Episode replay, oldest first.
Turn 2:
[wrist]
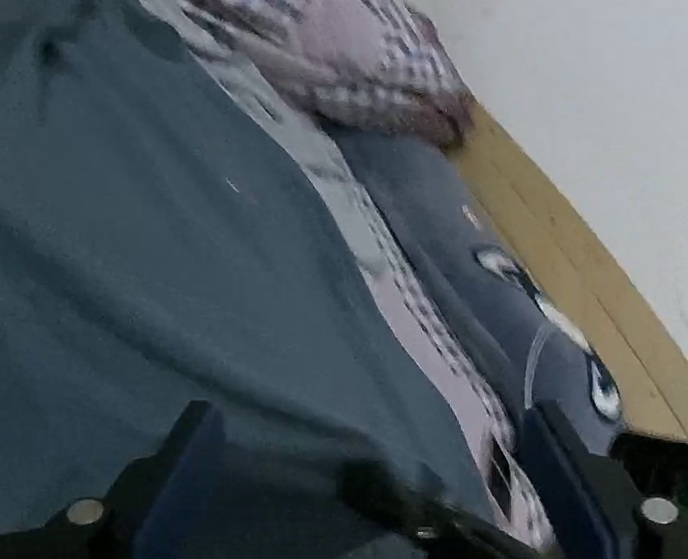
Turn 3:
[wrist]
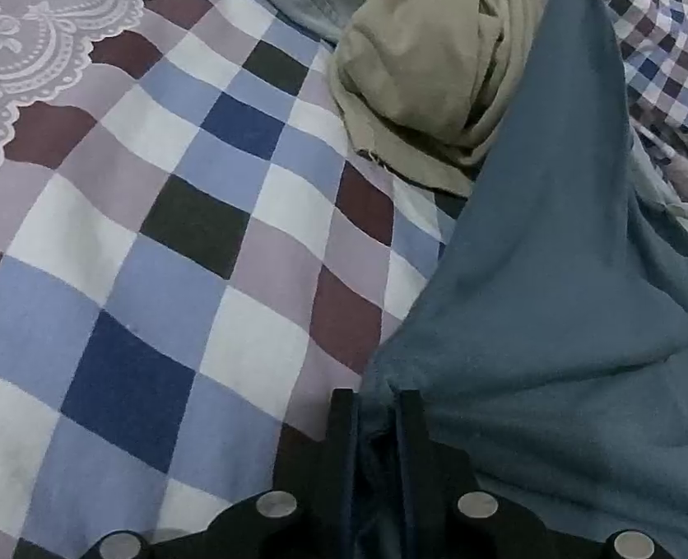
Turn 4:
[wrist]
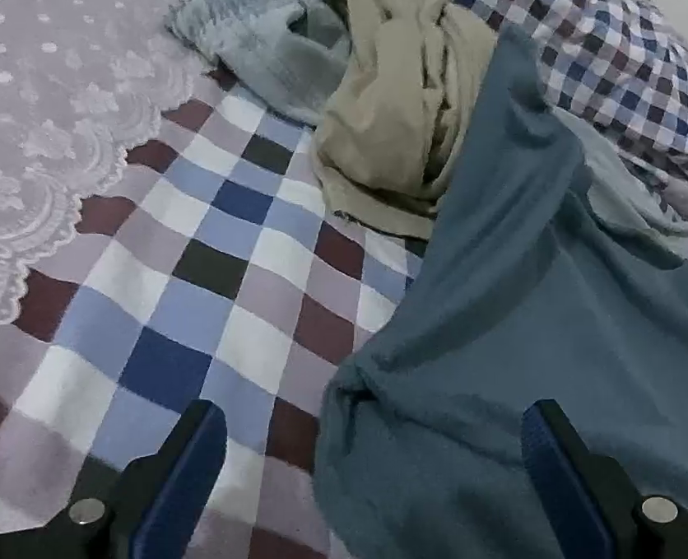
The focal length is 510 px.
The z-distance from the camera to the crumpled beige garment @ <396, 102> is 25 cm.
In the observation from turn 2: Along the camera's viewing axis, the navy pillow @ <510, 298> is 93 cm out.
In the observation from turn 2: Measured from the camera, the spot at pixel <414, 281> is 98 cm away.
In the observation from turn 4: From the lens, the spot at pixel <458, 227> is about 23 cm away.
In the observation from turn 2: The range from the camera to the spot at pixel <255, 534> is 25 cm.
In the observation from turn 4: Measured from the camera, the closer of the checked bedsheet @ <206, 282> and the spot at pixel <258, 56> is the checked bedsheet @ <206, 282>.
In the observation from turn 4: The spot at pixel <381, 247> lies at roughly 25 cm from the camera.
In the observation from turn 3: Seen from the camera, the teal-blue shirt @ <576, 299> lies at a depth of 18 cm.
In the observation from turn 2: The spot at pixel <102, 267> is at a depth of 28 cm.
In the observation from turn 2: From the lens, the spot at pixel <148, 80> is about 47 cm away.
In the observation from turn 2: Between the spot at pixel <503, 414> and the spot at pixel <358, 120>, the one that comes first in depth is the spot at pixel <503, 414>.
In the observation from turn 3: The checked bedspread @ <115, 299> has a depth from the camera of 10 cm.
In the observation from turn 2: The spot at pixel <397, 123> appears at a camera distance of 123 cm.
